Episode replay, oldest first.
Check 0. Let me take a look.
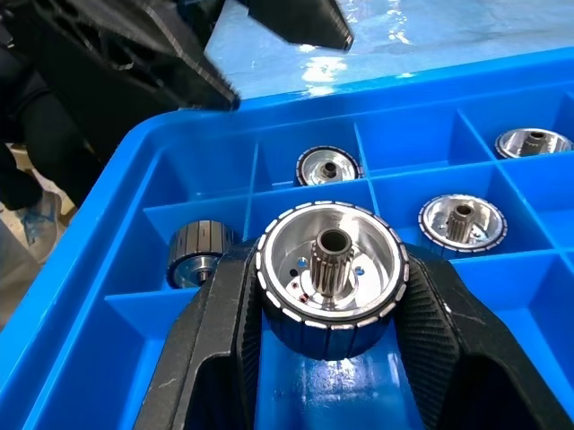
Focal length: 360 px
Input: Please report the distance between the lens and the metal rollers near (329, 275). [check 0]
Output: 0.076 m
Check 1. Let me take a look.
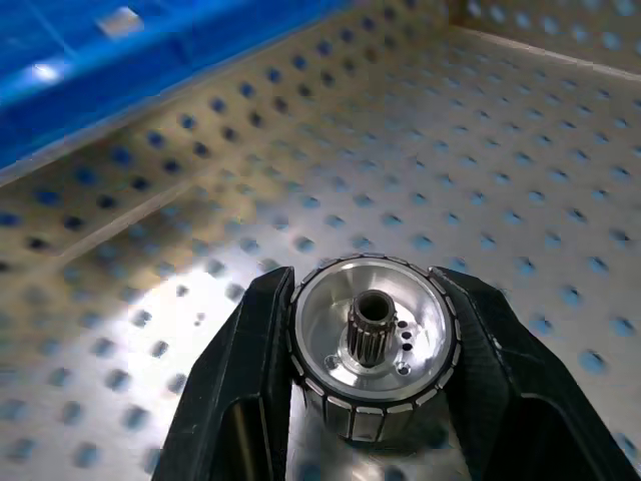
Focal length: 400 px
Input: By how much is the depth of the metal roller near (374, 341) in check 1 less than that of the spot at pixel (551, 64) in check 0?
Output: 0.085 m
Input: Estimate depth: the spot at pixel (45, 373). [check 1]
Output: 0.125 m
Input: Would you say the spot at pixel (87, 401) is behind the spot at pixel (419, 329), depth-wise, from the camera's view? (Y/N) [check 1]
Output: Y
